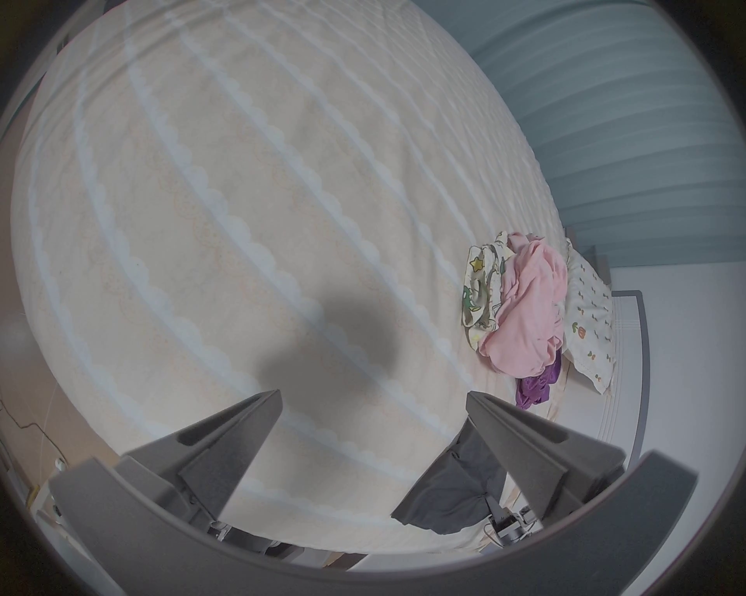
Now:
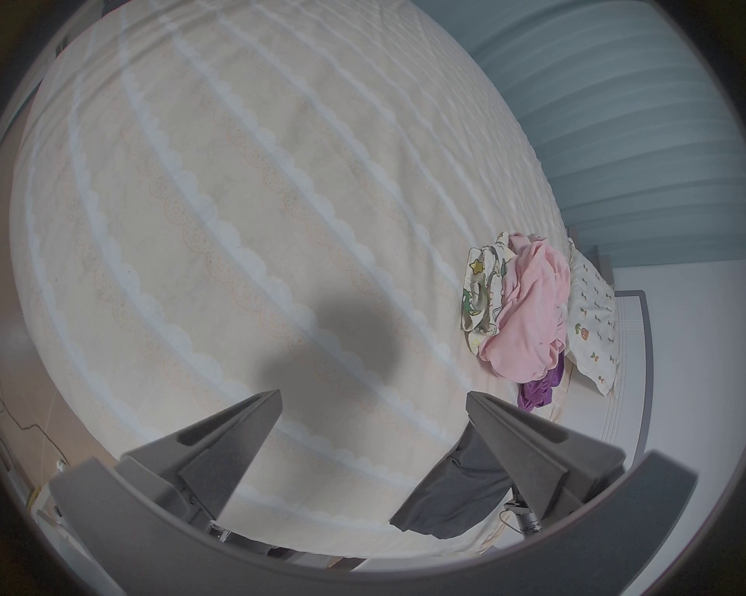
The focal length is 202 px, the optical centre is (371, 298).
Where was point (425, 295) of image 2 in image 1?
[427, 291]
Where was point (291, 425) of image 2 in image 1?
[298, 417]
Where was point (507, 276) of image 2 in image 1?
[506, 273]
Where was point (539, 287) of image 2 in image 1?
[537, 285]
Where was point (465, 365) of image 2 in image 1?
[465, 360]
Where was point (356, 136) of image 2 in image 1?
[362, 135]
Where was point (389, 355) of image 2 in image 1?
[393, 349]
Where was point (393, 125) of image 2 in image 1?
[396, 126]
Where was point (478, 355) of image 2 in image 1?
[478, 350]
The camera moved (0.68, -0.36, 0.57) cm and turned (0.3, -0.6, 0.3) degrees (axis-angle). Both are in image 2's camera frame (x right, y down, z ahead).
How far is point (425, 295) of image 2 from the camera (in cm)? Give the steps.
Same point in image 1: (427, 291)
Lens distortion: small
Without the rotation = (427, 291) rotated by (-0.3, 0.6, -0.3) degrees = (429, 292)
Disparity in x = 429 − 425 = 4 px, too small to triangulate
Depth ≈ 21.6 cm
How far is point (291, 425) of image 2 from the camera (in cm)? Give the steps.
Same point in image 1: (298, 417)
Lens distortion: too large to triangulate
Depth ≈ 14.2 cm
